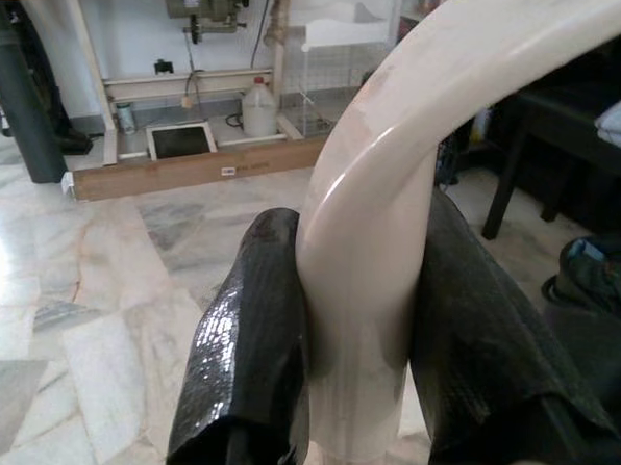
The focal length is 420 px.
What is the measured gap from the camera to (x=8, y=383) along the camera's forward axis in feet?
2.773

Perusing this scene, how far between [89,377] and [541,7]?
992 mm

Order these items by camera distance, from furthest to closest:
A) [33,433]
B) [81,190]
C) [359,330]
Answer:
[81,190]
[33,433]
[359,330]

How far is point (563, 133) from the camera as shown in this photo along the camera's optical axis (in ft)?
3.189

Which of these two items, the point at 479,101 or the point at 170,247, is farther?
the point at 170,247

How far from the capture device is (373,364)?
7.7 cm

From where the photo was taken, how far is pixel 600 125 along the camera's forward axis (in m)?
0.824

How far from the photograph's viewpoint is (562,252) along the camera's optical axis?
2.760 ft

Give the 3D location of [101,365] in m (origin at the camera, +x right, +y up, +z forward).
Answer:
(-0.445, -0.283, 0.884)

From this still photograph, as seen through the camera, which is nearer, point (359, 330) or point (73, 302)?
point (359, 330)

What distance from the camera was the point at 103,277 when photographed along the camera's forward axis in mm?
1100

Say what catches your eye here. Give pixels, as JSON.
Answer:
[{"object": "curved cream handle", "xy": [384, 196]}]

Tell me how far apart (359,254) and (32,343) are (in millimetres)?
1090

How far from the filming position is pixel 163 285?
1.083 meters

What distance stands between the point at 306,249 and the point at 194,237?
1.234 m

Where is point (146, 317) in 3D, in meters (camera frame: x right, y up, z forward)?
(-0.391, -0.202, 0.991)

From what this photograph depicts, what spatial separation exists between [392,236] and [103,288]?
115.0cm

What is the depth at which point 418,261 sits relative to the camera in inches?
2.59
